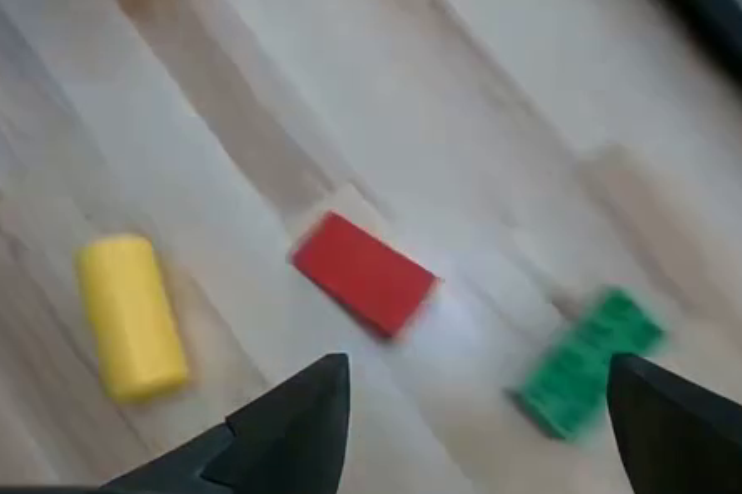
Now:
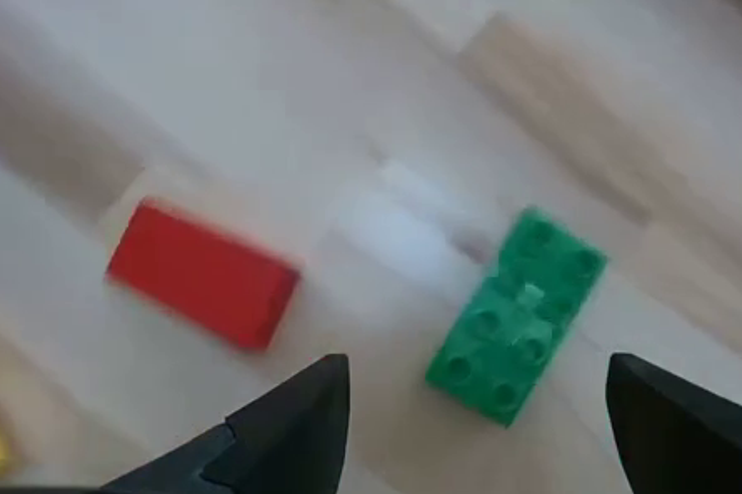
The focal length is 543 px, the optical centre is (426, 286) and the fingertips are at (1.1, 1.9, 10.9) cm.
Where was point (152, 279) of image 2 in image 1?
[322, 271]
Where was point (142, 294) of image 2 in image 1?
[311, 280]
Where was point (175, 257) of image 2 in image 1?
[349, 259]
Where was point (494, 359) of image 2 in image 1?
[570, 388]
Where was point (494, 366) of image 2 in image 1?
[569, 392]
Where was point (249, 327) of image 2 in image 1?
[392, 320]
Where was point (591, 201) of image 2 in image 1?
[658, 291]
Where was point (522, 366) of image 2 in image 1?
[588, 394]
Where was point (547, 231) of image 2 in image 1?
[626, 304]
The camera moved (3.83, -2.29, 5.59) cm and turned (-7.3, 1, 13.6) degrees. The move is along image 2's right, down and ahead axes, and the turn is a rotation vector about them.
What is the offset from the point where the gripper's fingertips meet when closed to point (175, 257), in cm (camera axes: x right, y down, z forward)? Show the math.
Same point in image 1: (349, 259)
Lens distortion: small
With the camera's turn undone = (349, 259) rotated by (7.3, -1, -13.6) degrees = (326, 210)
Disparity in x = 326 - 175 = 151 px
Pixels from centre = 326 - 426 = -100 px
Depth = (focal length * move right - pixels from centre * move ahead) / disparity = (543 * 3.83 - (-100) * 5.59) / 151 = (2079.69 - (-559)) / 151 = 2638.69 / 151 = 17.5 cm
Right of the camera = (x - centre x) * depth / focal length = (175 - 426) * 17.5 / 543 = -8.1 cm
Down from the camera = (y - centre y) * depth / focal length = (257 - 286) * 17.5 / 543 = -0.9 cm
From the fingertips = (right, down, depth) - fingertips = (-8.1, -0.9, 17.5) - (1.1, 1.9, 10.9) = (-9.2, -2.8, 6.6) cm
Between the fingers? no
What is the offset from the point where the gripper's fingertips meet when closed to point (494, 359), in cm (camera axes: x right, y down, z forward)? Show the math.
Same point in image 1: (570, 388)
Lens distortion: small
With the camera's turn undone = (570, 388) rotated by (7.3, -1, -13.6) degrees = (570, 283)
Disparity in x = 570 - 494 = 76 px
Pixels from centre = 570 - 426 = 144 px
Depth = (focal length * move right - pixels from centre * move ahead) / disparity = (543 * 3.83 - 144 * 5.59) / 76 = (2079.69 - 804.96) / 76 = 1274.73 / 76 = 16.8 cm
Right of the camera = (x - centre x) * depth / focal length = (494 - 426) * 16.8 / 543 = 2.1 cm
Down from the camera = (y - centre y) * depth / focal length = (359 - 286) * 16.8 / 543 = 2.3 cm
From the fingertips = (right, down, depth) - fingertips = (2.1, 2.3, 16.8) - (1.1, 1.9, 10.9) = (1.0, 0.4, 5.9) cm
Between the fingers? no
